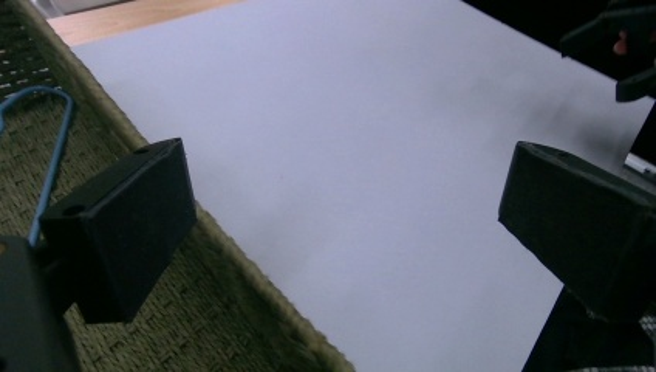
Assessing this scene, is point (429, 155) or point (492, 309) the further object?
point (429, 155)

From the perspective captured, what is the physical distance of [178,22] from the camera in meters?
0.411

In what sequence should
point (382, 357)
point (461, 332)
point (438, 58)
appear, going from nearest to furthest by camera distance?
point (382, 357) → point (461, 332) → point (438, 58)

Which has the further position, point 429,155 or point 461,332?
point 429,155

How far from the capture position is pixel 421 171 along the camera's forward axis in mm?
331

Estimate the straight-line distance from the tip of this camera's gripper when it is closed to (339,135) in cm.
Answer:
23.7

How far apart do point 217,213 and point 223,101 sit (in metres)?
0.134

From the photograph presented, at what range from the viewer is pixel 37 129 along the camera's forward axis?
276mm

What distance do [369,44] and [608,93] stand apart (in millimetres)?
365

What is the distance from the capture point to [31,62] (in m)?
0.277

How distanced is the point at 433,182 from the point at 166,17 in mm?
408

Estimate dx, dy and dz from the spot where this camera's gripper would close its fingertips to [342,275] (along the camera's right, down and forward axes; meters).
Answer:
(0.006, 0.071, 0.142)

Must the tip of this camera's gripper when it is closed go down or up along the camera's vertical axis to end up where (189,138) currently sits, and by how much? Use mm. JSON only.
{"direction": "up", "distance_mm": 38}

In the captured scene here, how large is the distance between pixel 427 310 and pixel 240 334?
133 mm

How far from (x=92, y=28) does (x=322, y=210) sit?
0.373 metres

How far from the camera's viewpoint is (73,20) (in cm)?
40.9

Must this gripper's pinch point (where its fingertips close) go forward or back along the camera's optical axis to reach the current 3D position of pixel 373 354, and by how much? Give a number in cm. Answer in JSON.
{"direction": "forward", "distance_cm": 11.3}

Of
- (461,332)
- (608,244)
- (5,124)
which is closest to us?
(608,244)

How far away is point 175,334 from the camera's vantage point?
0.204 meters

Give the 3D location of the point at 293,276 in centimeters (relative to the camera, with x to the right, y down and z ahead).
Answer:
(-2.5, 6.5, 24.3)

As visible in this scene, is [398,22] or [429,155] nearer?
[429,155]

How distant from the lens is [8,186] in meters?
0.242

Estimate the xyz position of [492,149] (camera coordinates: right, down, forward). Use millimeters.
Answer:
(183, -41, 371)

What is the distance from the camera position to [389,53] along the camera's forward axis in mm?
453

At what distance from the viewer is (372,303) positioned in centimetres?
24.1

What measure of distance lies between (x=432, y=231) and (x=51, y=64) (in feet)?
1.054

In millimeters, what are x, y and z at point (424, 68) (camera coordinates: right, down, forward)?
(128, -156, 445)
